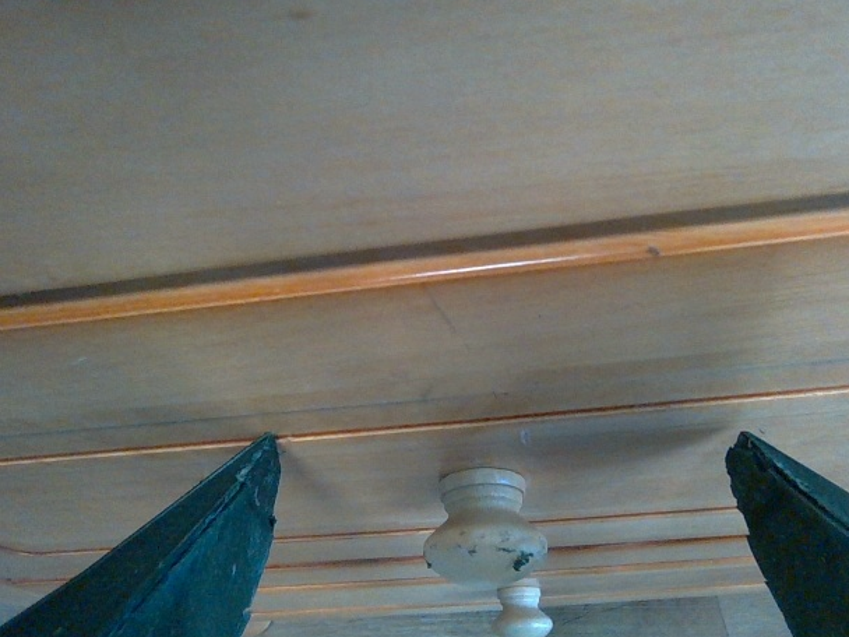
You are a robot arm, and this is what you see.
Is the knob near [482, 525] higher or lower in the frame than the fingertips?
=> Lower.
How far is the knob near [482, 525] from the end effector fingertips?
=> 0.017m.
